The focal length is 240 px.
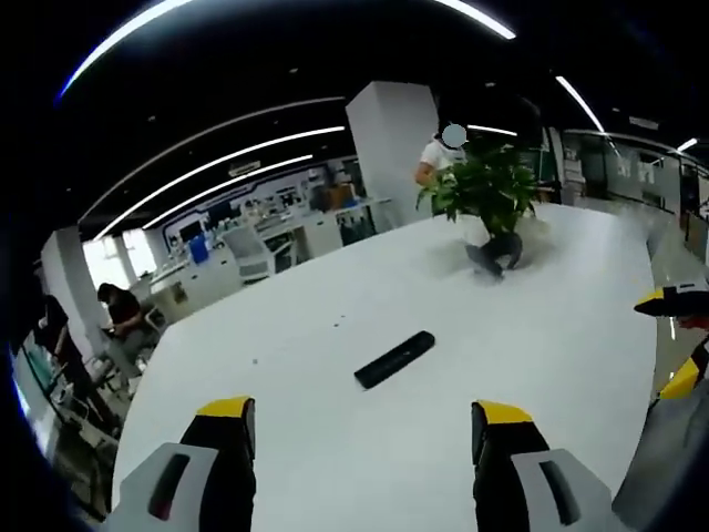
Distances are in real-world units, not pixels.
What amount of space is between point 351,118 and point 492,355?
12.729 ft

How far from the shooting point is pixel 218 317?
0.731 meters

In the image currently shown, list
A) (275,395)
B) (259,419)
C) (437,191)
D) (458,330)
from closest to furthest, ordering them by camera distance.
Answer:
(259,419) < (275,395) < (458,330) < (437,191)

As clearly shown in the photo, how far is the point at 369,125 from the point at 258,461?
3.543 meters

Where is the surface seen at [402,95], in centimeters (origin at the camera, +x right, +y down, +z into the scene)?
(47.6, -253.3, 235.5)

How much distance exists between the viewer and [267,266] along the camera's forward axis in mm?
1863

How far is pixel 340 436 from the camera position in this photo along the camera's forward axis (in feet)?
0.882

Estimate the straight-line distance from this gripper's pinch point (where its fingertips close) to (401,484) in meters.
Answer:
0.188

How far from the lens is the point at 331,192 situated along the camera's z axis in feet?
9.686

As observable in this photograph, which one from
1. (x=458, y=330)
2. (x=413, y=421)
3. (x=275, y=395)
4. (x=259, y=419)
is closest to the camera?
(x=413, y=421)

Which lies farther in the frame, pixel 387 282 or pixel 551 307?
pixel 387 282

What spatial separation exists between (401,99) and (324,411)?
3402 mm

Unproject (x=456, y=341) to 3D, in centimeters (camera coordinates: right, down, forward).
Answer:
(15.6, 9.8, 37.7)

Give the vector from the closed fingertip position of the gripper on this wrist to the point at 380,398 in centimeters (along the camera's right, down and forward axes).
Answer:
(2.2, 11.5, 19.1)

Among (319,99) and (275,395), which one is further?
(319,99)

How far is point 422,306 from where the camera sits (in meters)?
0.505

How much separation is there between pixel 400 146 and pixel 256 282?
235.0cm

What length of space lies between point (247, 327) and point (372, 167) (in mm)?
3152

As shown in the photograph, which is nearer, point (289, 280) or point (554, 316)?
point (554, 316)

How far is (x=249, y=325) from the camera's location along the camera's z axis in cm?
61.8

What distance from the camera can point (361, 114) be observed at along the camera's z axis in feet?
9.027

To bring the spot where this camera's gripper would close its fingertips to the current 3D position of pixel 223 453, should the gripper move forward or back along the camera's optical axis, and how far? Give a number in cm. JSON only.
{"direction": "back", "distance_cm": 7.1}

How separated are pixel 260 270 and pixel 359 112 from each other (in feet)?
8.861

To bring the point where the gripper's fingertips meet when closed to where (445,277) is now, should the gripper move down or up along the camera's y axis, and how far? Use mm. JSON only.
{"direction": "up", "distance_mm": 70}

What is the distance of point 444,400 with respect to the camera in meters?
0.282

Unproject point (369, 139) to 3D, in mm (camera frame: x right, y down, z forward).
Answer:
(34, -2102, 2906)

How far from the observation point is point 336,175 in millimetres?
4560
